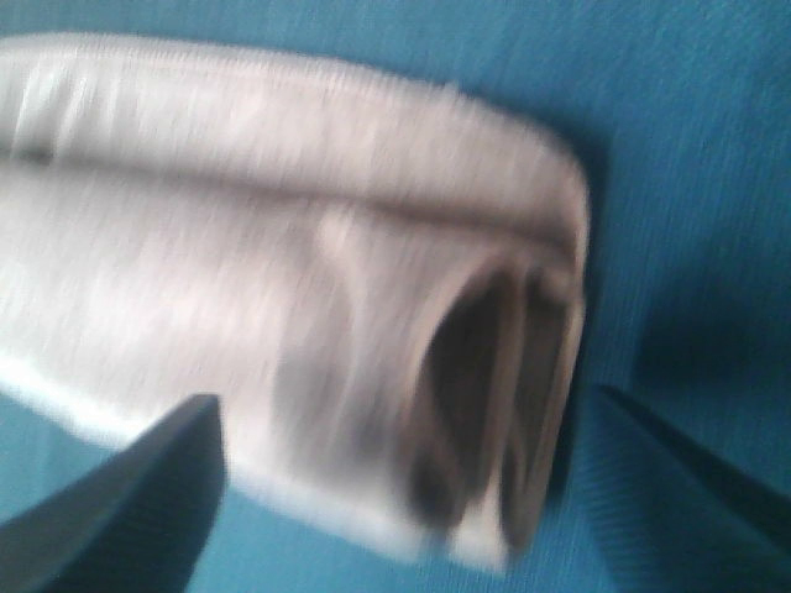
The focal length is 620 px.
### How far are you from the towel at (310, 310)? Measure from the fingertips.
The Euclidean distance from the gripper fingertips to the towel at (310, 310) is 0.030 m.

